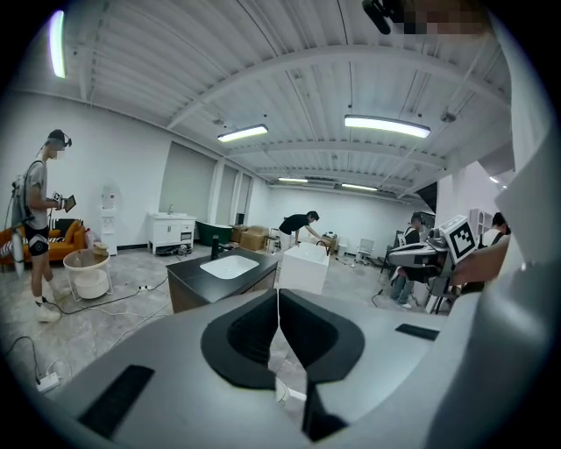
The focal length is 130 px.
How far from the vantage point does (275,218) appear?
6195 millimetres

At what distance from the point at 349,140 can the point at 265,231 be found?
130.87 inches

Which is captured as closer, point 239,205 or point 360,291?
point 360,291

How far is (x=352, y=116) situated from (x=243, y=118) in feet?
6.28

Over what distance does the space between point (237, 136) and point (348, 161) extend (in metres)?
2.87

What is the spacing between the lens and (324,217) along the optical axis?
17.386 feet

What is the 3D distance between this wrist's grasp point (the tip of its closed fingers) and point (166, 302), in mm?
1829

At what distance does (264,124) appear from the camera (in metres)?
1.86

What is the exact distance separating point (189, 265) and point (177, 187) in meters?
3.05

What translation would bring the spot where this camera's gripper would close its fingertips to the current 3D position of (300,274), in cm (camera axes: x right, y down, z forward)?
(36.3, 71.0, 187.5)

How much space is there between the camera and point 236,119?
2.12 metres

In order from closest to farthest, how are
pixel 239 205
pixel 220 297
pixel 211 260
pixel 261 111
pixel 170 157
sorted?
pixel 220 297 < pixel 211 260 < pixel 261 111 < pixel 170 157 < pixel 239 205

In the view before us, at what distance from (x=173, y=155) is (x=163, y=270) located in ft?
8.75

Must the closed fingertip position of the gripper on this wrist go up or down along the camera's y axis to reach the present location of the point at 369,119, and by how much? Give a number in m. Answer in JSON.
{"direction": "up", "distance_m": 1.382}

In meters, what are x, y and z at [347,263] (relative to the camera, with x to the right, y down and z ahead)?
(2.300, 1.212, 3.912)

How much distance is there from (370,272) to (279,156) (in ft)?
14.28

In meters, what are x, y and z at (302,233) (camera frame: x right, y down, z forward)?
(1.152, 0.331, 5.717)

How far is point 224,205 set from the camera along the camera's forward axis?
441.0 cm

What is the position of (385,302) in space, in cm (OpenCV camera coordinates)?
(191.7, 135.7, 175.5)

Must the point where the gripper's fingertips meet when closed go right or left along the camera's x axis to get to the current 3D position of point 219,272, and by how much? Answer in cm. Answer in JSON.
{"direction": "left", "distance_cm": 43.8}

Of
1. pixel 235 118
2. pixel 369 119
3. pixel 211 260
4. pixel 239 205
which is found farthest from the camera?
pixel 239 205

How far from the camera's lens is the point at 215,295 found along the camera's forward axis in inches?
22.35

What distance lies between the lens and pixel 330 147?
2408 millimetres

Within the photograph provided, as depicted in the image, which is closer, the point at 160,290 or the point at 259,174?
the point at 160,290

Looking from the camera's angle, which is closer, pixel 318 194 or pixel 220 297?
pixel 220 297

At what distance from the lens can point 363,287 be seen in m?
2.35

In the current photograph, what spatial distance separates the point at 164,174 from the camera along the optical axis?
2428 mm
